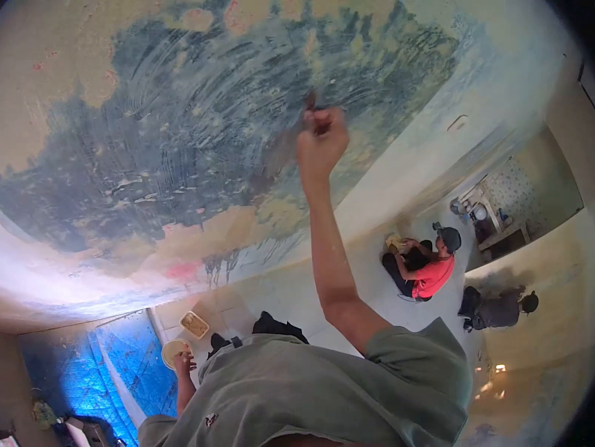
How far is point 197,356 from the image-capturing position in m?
1.027

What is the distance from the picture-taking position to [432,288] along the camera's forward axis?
5.129 feet

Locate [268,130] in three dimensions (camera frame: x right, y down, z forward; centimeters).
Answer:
(-4.3, -14.6, 33.5)

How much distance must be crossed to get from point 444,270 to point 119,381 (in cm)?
244.3

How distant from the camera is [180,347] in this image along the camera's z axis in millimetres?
997

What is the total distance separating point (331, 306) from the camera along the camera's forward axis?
396mm

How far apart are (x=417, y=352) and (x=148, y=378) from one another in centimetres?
151.7

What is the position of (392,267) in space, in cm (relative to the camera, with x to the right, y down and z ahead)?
(81.3, 36.3, 180.6)

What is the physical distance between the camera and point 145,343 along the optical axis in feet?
3.436

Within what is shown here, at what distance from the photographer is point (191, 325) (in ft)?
3.946

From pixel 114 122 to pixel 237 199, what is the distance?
324mm

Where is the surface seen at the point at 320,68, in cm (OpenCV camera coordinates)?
(3.6, -20.6, 25.5)

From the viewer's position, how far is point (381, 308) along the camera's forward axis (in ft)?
6.136

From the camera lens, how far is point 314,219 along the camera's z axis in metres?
0.372

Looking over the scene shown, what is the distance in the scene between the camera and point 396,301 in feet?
5.960

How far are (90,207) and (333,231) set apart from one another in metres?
0.423

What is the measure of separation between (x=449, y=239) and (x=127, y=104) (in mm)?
1871

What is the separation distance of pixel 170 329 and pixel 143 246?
101.0cm
